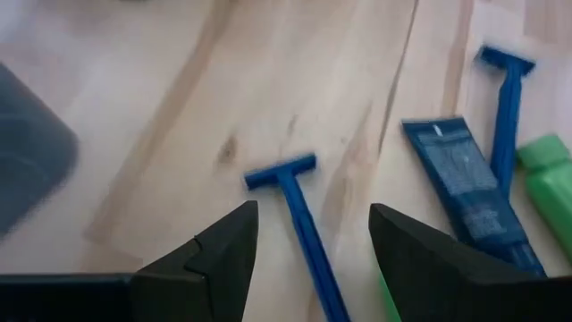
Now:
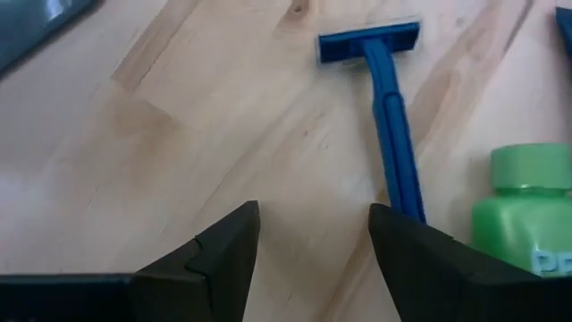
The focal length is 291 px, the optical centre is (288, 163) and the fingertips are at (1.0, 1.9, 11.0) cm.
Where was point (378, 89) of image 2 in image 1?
[292, 209]
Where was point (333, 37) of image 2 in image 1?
[255, 176]
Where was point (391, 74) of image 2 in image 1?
[300, 197]
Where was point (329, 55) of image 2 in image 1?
[254, 185]
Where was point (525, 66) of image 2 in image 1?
[393, 163]
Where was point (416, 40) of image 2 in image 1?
[315, 164]
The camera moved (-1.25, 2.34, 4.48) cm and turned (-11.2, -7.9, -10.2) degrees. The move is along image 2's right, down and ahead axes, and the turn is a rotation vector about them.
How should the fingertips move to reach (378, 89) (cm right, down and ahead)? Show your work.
In image 1: (292, 209)
Lens distortion: small
Without the rotation = (292, 209) rotated by (11.2, 7.9, 10.2) degrees = (329, 156)
Parallax in y = 156 - 89 = 67 px
Pixels from centre = 156 - 163 = -7 px
Depth = (focal length * move down - pixels from centre * move ahead) / parallax = (291 * 2.34 - (-7) * 4.48) / 67 = (680.94 - (-31.36)) / 67 = 712.3 / 67 = 10.6 cm
Right of the camera = (x - centre x) * depth / focal length = (378 - 288) * 10.6 / 291 = 3.3 cm
Down from the camera = (y - centre y) * depth / focal length = (89 - 163) * 10.6 / 291 = -2.7 cm
Offset = (right, down, depth) - fingertips = (3.3, -2.7, 10.6) - (1.0, 1.9, 11.0) = (2.3, -4.6, -0.4) cm
Between the fingers? no
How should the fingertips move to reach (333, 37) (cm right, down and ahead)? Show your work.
In image 1: (255, 176)
Lens distortion: small
Without the rotation = (255, 176) rotated by (11.2, 7.9, 10.2) degrees = (298, 117)
Parallax in y = 117 - 37 = 80 px
Pixels from centre = 117 - 163 = -46 px
Depth = (focal length * move down - pixels from centre * move ahead) / parallax = (291 * 2.34 - (-46) * 4.48) / 80 = (680.94 - (-206.08)) / 80 = 887.02 / 80 = 11.1 cm
Right of the camera = (x - centre x) * depth / focal length = (333 - 288) * 11.1 / 291 = 1.7 cm
Down from the camera = (y - centre y) * depth / focal length = (37 - 163) * 11.1 / 291 = -4.8 cm
Offset = (right, down, depth) - fingertips = (1.7, -4.8, 11.1) - (1.0, 1.9, 11.0) = (0.7, -6.7, 0.1) cm
Between the fingers? no
